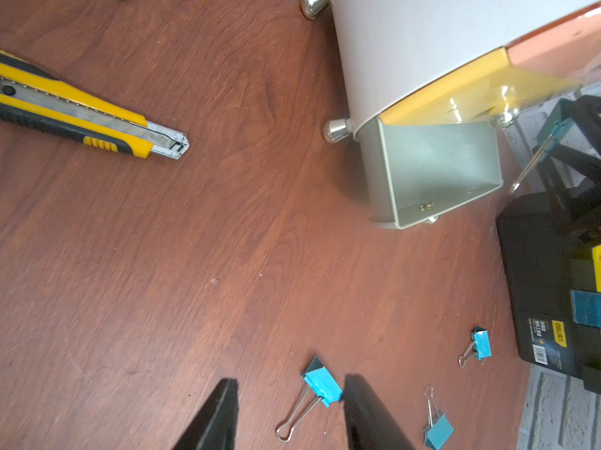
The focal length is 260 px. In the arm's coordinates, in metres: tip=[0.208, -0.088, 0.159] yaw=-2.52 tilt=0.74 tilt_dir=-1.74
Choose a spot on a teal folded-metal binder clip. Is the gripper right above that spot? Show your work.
Teal folded-metal binder clip: pixel (318, 378)
Going straight down, the gripper lands at: (198, 303)
Gap right in the picture: about 0.120 m
Gap up in the picture: about -0.086 m
Picture right, in the arm's axes = (cos(yaw), sin(yaw)) = (cos(-2.52), sin(-2.52)) = (-0.813, -0.582)
Picture up, in the arm's axes = (-sin(yaw), cos(yaw)) = (0.582, -0.813)
Move = gap right * picture right + gap up * picture up = 0.120 * (-0.813, -0.582) + (-0.086) * (0.582, -0.813) = (-0.148, 0.000) m
Goal = tip + move = (0.208, -0.088) + (-0.148, 0.000) = (0.060, -0.088) m
Distance to move = sqrt((-0.148)^2 + 0.000^2) = 0.148 m
Lined up (within 0.02 m)? 0.148 >= 0.02, so no
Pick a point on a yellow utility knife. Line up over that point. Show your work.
Yellow utility knife: pixel (66, 114)
Going straight down, the gripper lands at: (198, 303)
Gap right in the picture: about -0.085 m
Gap up in the picture: about 0.124 m
Picture right, in the arm's axes = (cos(yaw), sin(yaw)) = (cos(-2.52), sin(-2.52)) = (-0.813, -0.582)
Picture up, in the arm's axes = (-sin(yaw), cos(yaw)) = (0.582, -0.813)
Move = gap right * picture right + gap up * picture up = -0.085 * (-0.813, -0.582) + 0.124 * (0.582, -0.813) = (0.141, -0.051) m
Goal = tip + move = (0.208, -0.088) + (0.141, -0.051) = (0.349, -0.139) m
Distance to move = sqrt(0.141^2 + (-0.051)^2) = 0.150 m
Lined up already (within 0.02 m)? 0.150 >= 0.02, so no
